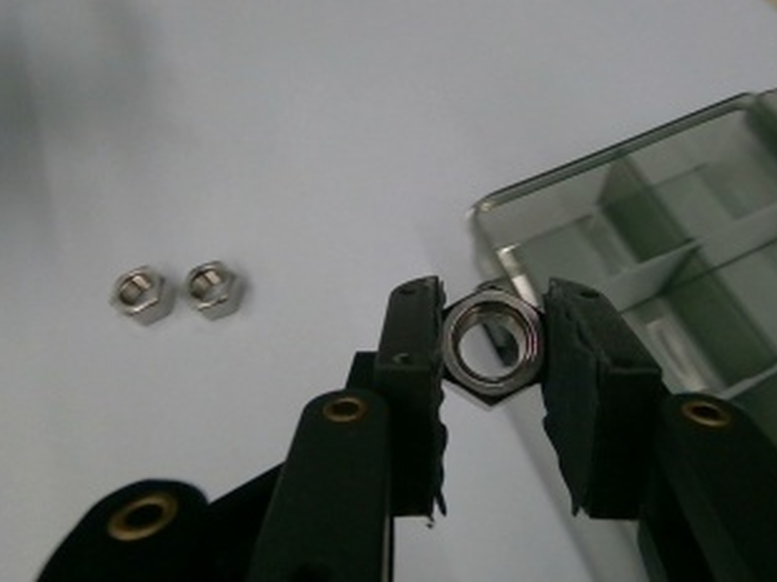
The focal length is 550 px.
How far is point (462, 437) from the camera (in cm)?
20.2
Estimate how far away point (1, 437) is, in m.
0.215
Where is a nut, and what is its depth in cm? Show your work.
Location: (141, 299)
Edges: (122, 276), (162, 317)
Apparent span = sqrt((162 - 122)^2 + (317 - 276)^2) = 57 px
True span: about 2.4 cm
Depth = focal length * true span / apparent span = 550 * 2.4 / 57 = 23.2 cm
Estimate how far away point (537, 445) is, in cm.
19.9
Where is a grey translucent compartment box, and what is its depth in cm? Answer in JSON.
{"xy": [765, 224], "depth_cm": 20.9}
